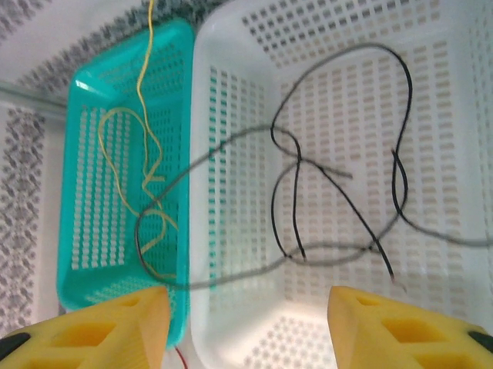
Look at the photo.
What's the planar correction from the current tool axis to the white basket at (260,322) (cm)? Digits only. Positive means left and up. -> (-1.5, -19.0)
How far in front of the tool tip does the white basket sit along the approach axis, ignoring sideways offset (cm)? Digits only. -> 15.3
